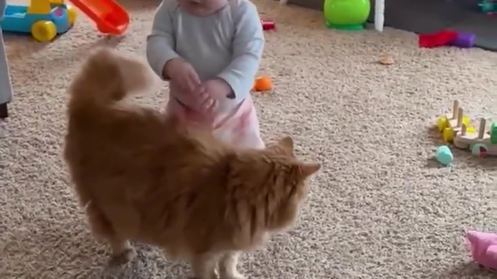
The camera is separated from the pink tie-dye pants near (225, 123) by 255 centimeters.
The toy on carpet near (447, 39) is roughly 5 centimeters across.
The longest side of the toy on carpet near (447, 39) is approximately 18 centimeters.
